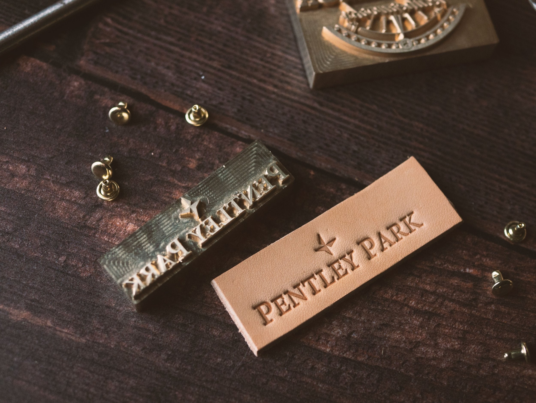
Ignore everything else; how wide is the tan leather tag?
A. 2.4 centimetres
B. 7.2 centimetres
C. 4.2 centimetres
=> A
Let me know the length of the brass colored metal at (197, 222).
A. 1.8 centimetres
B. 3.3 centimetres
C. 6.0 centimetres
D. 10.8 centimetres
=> C
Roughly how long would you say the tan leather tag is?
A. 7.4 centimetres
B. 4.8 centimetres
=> A
